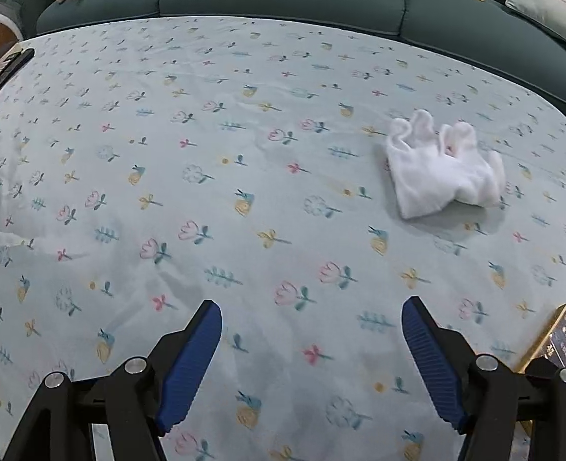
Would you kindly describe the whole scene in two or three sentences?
A pale cloth printed with small hearts, flowers and other colourful motifs covers most of the view, with a crumpled white tissue lying on it. Dark gripper fingers reach in from the bottom, and part of a tan or gold-coloured object shows at the lower right edge. Along the top there is a dark, padded-looking border.
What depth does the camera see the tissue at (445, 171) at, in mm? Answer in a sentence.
Its depth is about 199 millimeters.
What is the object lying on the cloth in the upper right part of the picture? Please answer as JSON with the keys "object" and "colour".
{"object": "crumpled tissue", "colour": "white"}
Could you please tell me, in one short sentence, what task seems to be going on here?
The gripper seems to be tidying up by picking up loose items from a patterned cloth.
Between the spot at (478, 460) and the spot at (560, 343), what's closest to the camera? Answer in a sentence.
Pretty sure it's the spot at (478, 460).
